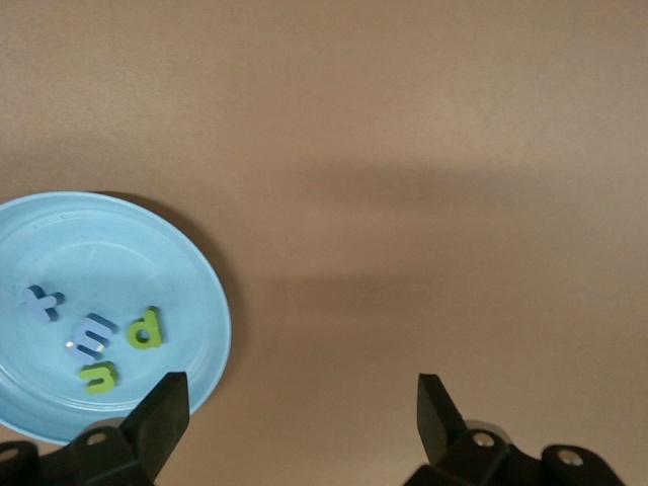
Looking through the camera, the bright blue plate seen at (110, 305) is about 299 mm away.
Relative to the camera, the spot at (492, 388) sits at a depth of 376 mm.
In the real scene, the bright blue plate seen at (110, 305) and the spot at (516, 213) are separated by 337 mm, point to point.
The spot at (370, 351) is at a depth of 346 mm.
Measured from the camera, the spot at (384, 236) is 321 mm away.
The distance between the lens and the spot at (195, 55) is 268 mm.
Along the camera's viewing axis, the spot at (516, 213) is 333 mm out.
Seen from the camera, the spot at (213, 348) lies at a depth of 305 mm.
